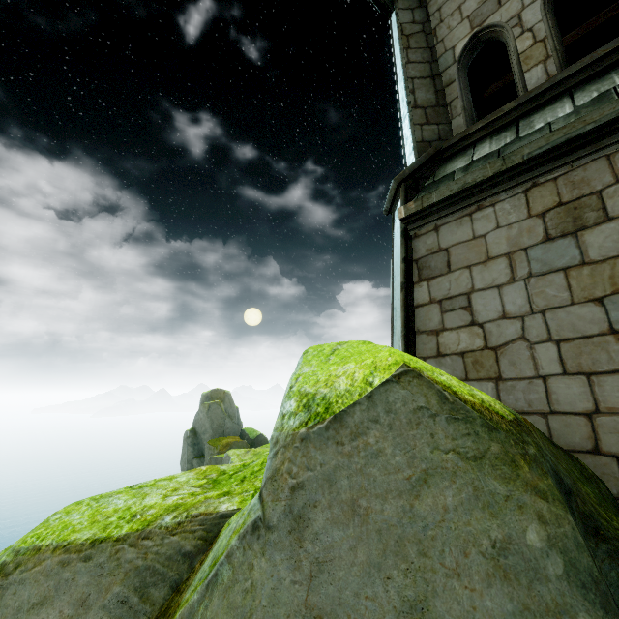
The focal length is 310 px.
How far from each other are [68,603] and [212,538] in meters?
0.80

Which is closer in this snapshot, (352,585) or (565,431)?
(352,585)

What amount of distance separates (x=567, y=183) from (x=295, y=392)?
3.69 metres

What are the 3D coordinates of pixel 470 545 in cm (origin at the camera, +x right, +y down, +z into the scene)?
(70, 103, 135)

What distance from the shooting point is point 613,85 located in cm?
337

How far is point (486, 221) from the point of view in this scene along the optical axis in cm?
392

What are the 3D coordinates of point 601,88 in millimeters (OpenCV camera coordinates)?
(3285, -2489, 3486)

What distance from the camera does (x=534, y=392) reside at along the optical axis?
126 inches

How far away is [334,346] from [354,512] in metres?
1.43

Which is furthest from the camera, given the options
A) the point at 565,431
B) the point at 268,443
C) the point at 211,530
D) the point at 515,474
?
the point at 268,443

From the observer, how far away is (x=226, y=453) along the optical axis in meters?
18.2

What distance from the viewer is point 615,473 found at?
267 centimetres

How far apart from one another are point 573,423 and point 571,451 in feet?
0.85

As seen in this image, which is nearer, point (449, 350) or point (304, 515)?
point (304, 515)

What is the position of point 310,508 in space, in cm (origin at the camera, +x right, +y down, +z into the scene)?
(1, 96, 149)

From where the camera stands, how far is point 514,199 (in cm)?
372

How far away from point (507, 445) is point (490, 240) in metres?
3.01

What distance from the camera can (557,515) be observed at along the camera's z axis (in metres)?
1.36

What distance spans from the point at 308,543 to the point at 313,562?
0.25 feet

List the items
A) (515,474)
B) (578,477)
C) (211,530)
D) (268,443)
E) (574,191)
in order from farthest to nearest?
(268,443) > (574,191) > (578,477) > (211,530) > (515,474)

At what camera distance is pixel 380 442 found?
5.19 feet

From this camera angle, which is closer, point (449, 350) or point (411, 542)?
point (411, 542)

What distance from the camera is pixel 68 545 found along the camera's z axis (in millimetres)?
1844
